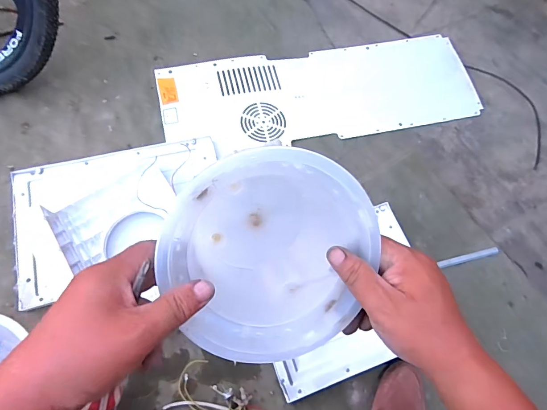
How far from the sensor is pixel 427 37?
40.71 inches

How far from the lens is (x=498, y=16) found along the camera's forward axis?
1072 millimetres

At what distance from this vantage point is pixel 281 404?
674 mm

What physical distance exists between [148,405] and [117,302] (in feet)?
1.792

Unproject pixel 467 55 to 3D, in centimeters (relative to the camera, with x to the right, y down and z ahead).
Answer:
(57.1, -44.2, 103.2)

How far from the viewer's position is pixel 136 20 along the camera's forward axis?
0.947 metres

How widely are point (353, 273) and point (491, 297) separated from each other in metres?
0.673

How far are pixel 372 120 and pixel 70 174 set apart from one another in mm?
739

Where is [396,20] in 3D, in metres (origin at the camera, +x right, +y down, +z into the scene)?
(0.370, -0.558, 1.059)

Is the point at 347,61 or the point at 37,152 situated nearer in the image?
the point at 37,152

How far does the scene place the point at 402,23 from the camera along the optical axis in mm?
1058

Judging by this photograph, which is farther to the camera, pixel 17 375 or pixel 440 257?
pixel 440 257

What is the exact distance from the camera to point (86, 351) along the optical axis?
0.680 feet

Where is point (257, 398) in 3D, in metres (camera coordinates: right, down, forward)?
(-0.030, 0.370, 0.672)

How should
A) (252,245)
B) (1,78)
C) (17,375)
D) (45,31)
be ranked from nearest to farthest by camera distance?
(17,375) → (252,245) → (45,31) → (1,78)

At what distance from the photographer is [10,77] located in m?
0.791

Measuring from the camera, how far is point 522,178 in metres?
0.901

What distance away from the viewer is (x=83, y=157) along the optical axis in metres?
0.810

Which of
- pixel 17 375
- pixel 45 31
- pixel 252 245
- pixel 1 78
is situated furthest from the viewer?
pixel 1 78

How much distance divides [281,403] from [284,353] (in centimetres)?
46.1

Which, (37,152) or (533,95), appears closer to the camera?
(37,152)

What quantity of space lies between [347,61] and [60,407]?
989 mm

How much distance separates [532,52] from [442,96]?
378 millimetres
